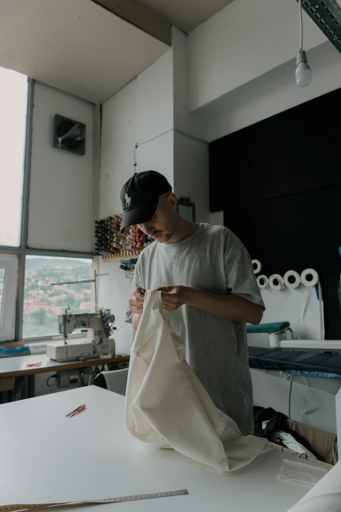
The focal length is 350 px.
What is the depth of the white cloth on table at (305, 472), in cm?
87.2
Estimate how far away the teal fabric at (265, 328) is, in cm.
262.5
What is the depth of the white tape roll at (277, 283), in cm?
282.3
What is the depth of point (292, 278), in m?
2.72
